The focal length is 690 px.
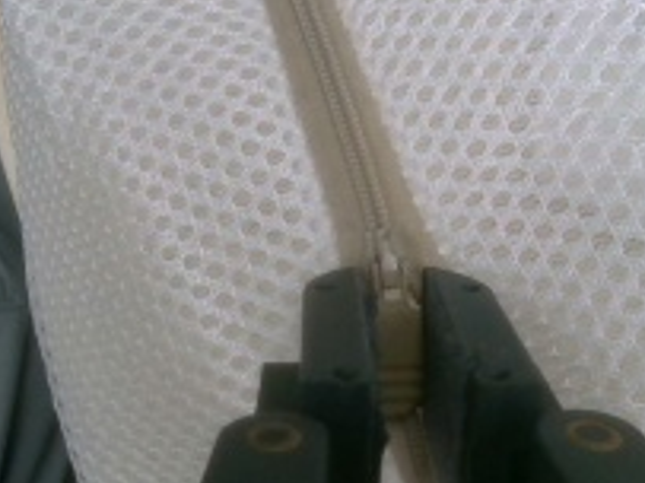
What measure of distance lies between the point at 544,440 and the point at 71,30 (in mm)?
90

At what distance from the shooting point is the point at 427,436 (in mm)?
89

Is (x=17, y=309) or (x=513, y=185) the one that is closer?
(x=513, y=185)

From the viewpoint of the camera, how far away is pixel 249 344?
0.098m

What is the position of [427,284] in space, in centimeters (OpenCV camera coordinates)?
(1.4, 0.6, 9.2)

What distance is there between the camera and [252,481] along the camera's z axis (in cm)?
5.9

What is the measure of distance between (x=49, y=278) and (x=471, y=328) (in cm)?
7.6

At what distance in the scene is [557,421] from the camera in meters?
0.067

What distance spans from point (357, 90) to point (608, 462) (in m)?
0.062

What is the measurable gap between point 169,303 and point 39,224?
34 millimetres

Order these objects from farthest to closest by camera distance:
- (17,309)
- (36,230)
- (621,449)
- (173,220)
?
(17,309) > (36,230) > (173,220) > (621,449)

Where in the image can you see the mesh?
[637,135]

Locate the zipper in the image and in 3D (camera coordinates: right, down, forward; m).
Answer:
(306, 23), at (-0.002, -0.033, 0.106)

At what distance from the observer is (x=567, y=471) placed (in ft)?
0.198

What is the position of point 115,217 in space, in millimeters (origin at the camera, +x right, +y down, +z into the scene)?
(-31, -3, 103)

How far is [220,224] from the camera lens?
0.099m

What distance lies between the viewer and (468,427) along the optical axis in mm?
71

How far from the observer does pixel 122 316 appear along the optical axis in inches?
4.21

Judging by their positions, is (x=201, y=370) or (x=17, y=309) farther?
(x=17, y=309)
